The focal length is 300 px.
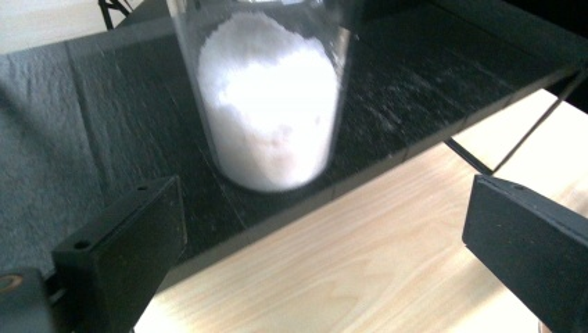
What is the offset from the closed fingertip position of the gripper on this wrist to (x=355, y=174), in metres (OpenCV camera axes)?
(0.018, -0.003, 0.025)

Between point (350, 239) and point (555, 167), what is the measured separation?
0.932 feet

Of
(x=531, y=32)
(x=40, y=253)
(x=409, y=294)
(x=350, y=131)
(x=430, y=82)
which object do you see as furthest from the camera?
(x=409, y=294)

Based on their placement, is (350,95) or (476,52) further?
(476,52)

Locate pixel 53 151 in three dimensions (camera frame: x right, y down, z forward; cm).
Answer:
(-11.3, -0.7, 14.1)

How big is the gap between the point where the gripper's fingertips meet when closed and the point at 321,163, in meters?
0.022

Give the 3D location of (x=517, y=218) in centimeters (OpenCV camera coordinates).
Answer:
(5.8, 1.3, 7.6)

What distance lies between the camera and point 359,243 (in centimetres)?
29.6

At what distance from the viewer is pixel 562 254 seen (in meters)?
0.065

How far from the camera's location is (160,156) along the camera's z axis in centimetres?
14.2

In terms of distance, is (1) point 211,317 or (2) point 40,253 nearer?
(2) point 40,253

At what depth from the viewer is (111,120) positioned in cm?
15.5

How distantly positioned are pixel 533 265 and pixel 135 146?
15.7 cm

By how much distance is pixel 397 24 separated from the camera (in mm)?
222

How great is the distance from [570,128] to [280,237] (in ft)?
1.396

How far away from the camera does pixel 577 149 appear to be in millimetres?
385

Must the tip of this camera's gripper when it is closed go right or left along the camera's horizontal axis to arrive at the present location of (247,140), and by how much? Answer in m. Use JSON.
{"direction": "left", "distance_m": 0.028}

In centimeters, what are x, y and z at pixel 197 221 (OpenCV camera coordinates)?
(-3.9, 2.3, 12.2)

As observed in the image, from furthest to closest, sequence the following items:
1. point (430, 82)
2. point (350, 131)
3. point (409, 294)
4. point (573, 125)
point (573, 125)
point (409, 294)
point (430, 82)
point (350, 131)

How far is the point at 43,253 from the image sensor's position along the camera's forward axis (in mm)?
109

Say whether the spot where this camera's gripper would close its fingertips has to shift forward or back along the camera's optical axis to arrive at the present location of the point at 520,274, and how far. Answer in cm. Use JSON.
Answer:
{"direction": "back", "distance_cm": 3.7}

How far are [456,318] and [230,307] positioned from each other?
0.195 meters

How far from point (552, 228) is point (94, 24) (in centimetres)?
212.4

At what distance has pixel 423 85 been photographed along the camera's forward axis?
0.179 metres

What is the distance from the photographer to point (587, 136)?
0.399 metres

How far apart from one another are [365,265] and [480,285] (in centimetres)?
10.7

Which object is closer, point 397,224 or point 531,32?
point 531,32
